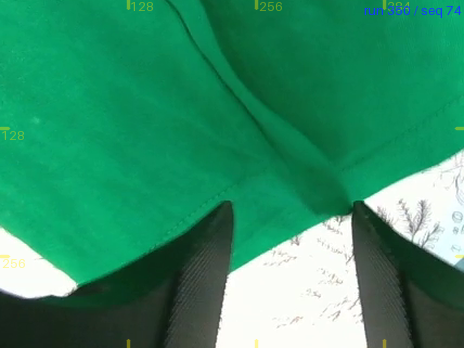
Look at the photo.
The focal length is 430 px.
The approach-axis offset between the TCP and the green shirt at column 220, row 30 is 4.0 centimeters.
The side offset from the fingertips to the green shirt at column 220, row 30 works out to 2.3 centimeters to the left.
